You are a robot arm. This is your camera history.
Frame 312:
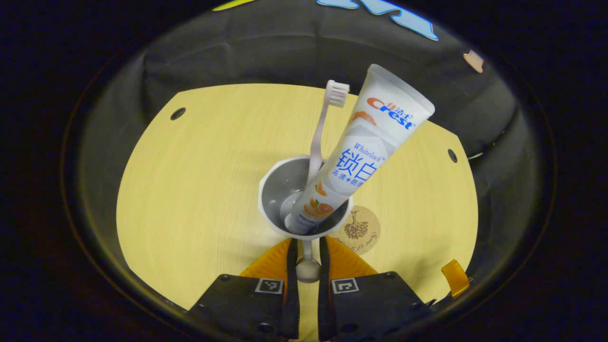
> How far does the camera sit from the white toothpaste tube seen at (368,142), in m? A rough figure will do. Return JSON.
{"value_m": 0.07}
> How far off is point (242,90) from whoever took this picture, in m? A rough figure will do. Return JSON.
{"value_m": 0.39}
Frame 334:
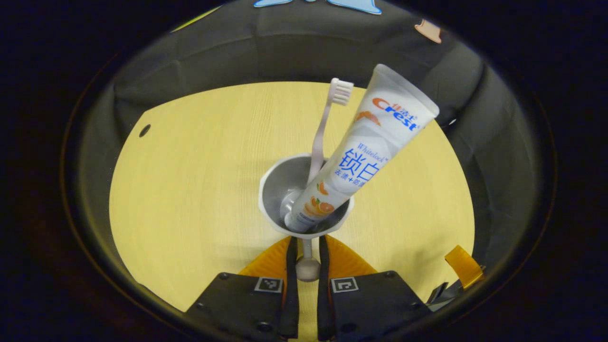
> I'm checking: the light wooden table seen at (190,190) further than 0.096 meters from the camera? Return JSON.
{"value": true}
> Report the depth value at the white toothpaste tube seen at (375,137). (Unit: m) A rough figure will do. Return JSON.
{"value_m": 0.07}
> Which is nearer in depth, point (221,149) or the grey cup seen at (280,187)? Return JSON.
{"value": "grey cup seen at (280,187)"}
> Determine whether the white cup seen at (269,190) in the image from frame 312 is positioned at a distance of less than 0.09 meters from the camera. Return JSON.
{"value": false}
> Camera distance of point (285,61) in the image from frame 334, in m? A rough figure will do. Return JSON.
{"value_m": 0.37}
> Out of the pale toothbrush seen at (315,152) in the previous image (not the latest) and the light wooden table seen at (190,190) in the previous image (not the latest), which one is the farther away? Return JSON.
{"value": "light wooden table"}
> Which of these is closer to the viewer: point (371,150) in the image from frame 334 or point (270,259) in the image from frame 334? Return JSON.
{"value": "point (371,150) in the image from frame 334"}
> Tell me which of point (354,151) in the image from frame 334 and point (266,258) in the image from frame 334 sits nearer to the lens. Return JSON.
{"value": "point (354,151) in the image from frame 334"}
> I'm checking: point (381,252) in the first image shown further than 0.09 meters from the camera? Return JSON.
{"value": true}
